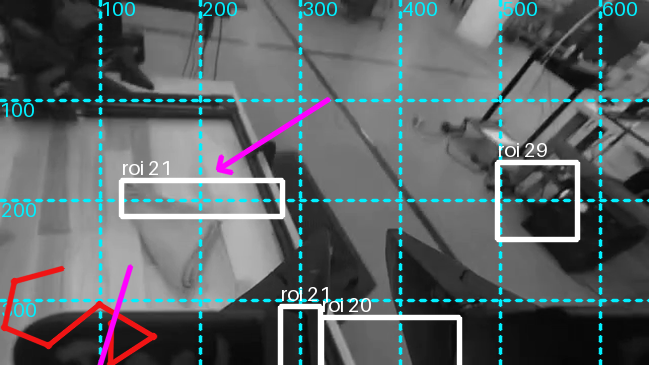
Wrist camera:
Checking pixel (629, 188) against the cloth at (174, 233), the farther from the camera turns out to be pixel (629, 188).
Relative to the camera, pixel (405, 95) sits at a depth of 3.3 m.
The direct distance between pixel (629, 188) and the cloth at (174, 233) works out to 3.0 m.
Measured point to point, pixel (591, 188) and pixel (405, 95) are 1.8 m apart.
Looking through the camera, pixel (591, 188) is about 2.1 m away.
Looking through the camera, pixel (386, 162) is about 2.4 m away.
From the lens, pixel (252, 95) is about 2.4 m away.
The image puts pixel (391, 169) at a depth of 2.4 m.
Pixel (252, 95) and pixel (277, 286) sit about 2.5 m from each other.
